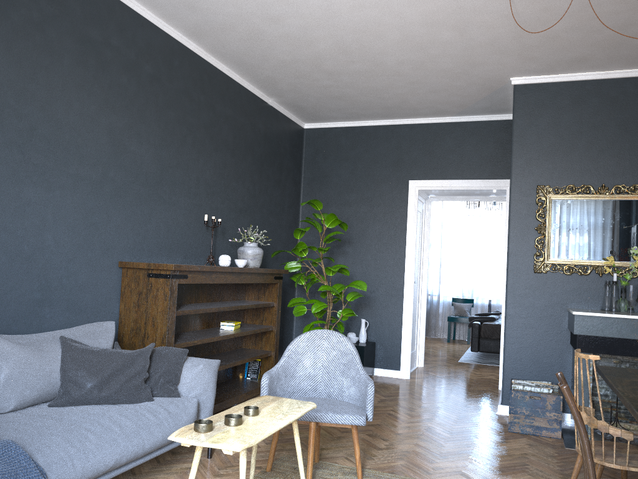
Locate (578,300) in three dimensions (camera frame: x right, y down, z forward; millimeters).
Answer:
(2215, 449, 4716)

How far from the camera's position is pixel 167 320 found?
3.70 meters

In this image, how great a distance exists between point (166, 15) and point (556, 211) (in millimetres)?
3555

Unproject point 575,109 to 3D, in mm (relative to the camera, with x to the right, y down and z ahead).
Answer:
(2232, -1208, 4809)

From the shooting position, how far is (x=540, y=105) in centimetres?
491

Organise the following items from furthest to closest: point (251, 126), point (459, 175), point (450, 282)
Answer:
point (450, 282) > point (459, 175) > point (251, 126)

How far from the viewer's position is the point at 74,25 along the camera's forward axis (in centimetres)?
340

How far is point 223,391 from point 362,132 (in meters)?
3.52

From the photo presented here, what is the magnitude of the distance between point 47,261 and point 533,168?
13.0 ft

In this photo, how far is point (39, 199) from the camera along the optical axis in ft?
10.5

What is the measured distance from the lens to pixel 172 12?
4.04 m

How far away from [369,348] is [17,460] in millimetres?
4450

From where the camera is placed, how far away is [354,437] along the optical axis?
124 inches

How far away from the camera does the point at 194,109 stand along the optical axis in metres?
4.65

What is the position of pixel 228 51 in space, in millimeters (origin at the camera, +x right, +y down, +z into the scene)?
(-767, -1676, 4707)

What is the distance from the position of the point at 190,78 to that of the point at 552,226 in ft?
10.9

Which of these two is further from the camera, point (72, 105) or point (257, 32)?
point (257, 32)

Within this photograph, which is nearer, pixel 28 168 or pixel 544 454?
pixel 28 168

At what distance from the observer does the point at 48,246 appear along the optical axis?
10.7ft

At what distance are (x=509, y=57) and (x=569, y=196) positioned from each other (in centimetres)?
129

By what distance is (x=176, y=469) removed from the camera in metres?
3.16

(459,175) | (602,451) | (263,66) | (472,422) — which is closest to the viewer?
(602,451)

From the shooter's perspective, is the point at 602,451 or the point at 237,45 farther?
the point at 237,45
